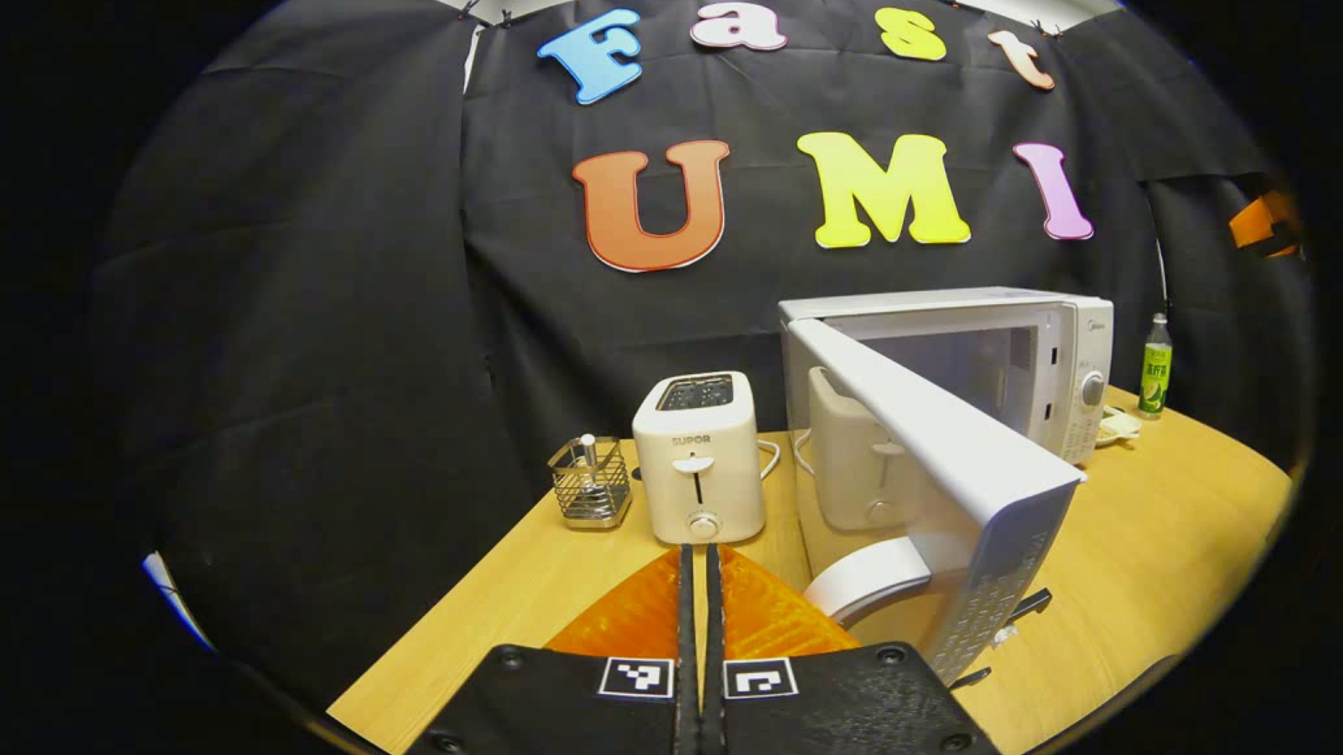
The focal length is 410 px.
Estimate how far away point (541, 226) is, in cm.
69.6
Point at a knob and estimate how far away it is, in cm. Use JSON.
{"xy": [702, 523], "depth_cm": 37.1}
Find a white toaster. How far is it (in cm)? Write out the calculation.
Position in the image: (697, 425)
Opposite edges: (640, 464), (756, 453)
Size in the image = √((756 - 640)² + (464 - 453)²) = 117 px
True size ≈ 10.7 cm
Distance = focal length × true size / size in the image = 410 × 10.7 / 117 = 37.5 cm
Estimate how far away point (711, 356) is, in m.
0.741
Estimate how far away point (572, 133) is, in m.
0.667
